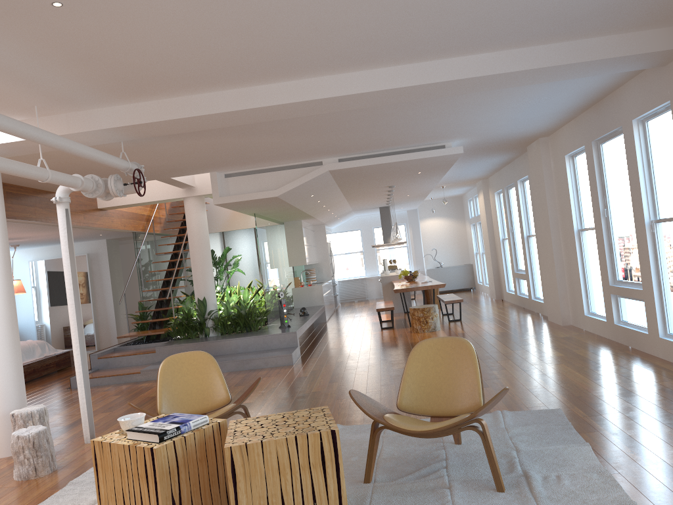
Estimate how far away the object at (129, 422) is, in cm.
324.5
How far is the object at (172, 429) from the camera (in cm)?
314.5
